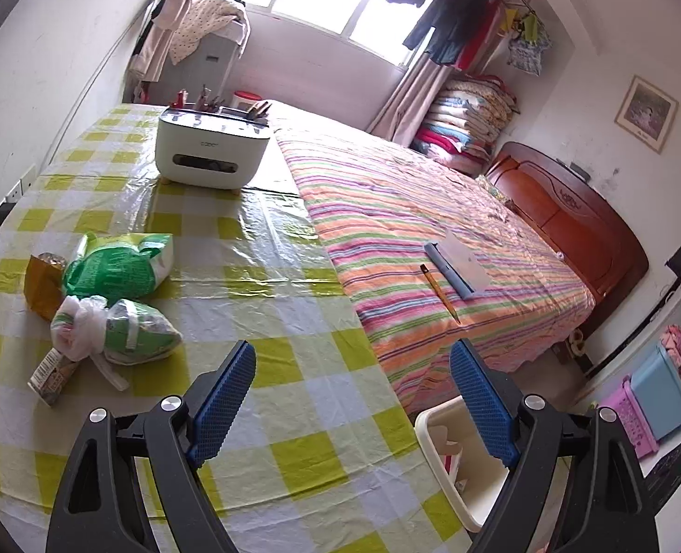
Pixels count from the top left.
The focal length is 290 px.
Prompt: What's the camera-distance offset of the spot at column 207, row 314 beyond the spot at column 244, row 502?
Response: approx. 0.121 m

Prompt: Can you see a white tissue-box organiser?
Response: yes

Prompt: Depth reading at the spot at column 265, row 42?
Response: approx. 1.777 m

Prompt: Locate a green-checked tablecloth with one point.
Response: column 281, row 301

